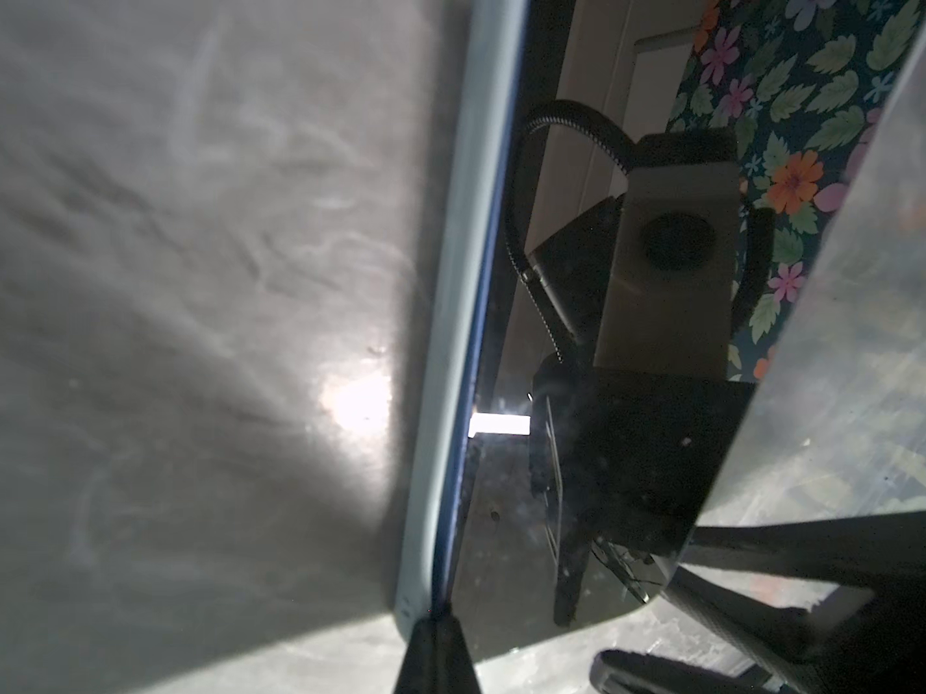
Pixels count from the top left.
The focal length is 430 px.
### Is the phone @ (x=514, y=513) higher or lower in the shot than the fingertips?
The phone @ (x=514, y=513) is higher in the shot.

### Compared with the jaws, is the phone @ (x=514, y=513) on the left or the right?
Confirmed: right.

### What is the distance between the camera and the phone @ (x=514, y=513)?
It's 0.083 m away.

